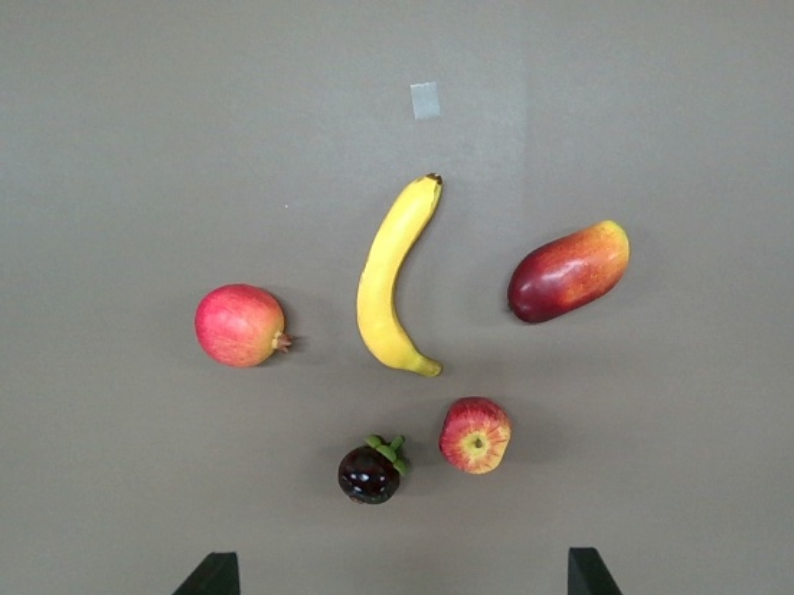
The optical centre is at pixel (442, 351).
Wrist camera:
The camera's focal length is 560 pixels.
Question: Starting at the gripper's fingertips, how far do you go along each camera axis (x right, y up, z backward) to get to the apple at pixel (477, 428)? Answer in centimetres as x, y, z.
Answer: (4.2, -0.8, -34.6)

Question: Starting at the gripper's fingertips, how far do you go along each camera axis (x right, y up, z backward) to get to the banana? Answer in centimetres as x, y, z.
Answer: (-4.3, 7.5, -35.7)

